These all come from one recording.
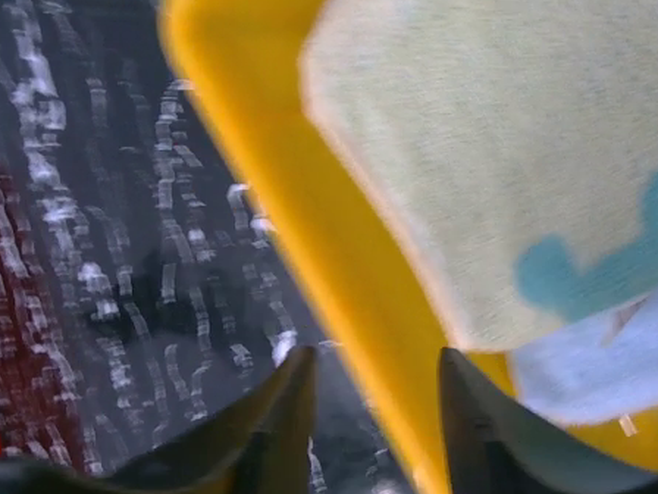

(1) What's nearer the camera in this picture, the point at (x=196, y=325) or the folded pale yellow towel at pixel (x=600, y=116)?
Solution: folded pale yellow towel at pixel (x=600, y=116)
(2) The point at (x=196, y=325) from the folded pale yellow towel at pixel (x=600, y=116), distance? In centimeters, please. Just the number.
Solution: 27.5
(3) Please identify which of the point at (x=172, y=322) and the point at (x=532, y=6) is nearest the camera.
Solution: point at (x=532, y=6)
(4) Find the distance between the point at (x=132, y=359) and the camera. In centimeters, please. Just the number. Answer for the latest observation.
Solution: 42.2
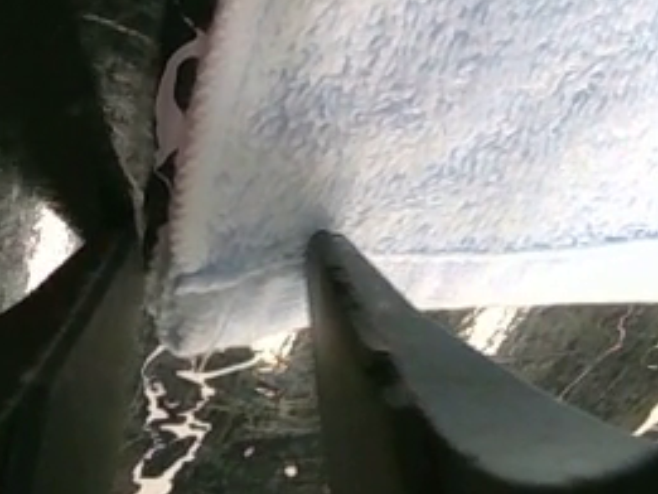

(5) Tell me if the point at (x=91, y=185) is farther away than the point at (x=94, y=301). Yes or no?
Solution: Yes
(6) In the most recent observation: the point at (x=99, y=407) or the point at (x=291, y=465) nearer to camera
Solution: point at (x=99, y=407)
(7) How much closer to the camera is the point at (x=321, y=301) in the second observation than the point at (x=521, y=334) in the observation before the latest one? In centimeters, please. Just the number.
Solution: 3.1
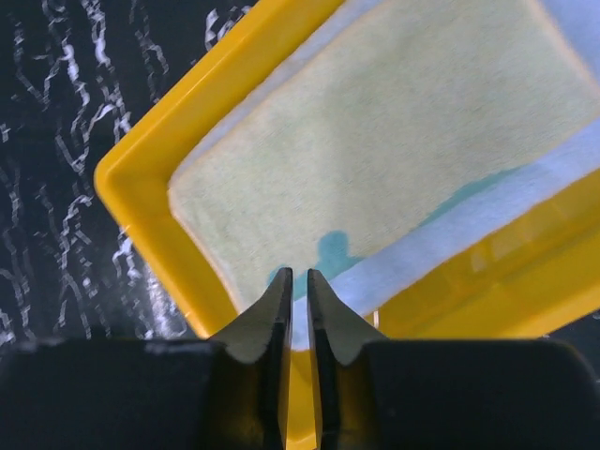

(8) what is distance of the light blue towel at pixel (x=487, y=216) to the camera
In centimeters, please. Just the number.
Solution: 23.1
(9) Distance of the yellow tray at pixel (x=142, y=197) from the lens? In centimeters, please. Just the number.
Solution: 26.8
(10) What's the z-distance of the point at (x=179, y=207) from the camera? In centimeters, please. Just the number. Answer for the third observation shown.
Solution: 25.4
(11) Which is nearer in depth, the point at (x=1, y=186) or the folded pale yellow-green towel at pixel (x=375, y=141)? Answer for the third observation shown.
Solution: folded pale yellow-green towel at pixel (x=375, y=141)
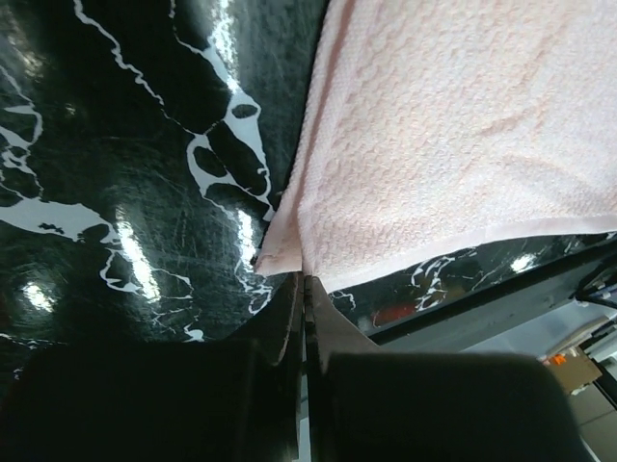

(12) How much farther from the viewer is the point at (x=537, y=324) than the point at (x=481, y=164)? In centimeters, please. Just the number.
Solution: 34.8
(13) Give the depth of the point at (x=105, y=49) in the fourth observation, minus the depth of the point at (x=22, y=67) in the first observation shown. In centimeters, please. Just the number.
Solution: -32.8
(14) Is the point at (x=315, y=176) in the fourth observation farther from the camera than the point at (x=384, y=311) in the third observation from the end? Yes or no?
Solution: Yes
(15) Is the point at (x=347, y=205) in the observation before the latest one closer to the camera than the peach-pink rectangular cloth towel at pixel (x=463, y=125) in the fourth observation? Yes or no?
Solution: No
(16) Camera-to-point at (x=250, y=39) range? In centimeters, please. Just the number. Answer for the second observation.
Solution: 12.5
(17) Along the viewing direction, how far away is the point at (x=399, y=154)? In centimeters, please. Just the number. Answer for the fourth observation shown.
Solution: 14.6
